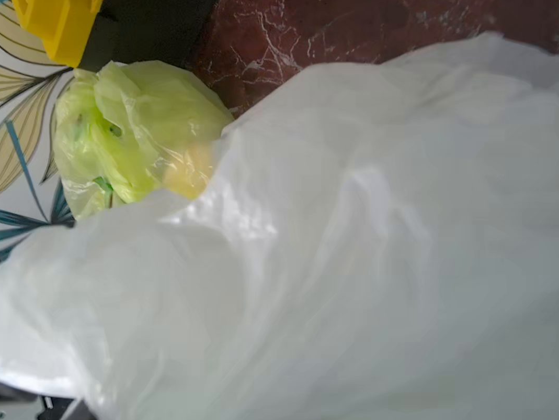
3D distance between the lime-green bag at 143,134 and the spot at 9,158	0.357 meters
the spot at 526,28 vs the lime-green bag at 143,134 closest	the spot at 526,28
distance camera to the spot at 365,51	0.292 meters
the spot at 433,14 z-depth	0.265 meters
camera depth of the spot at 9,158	0.478 meters
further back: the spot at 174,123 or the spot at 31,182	the spot at 31,182
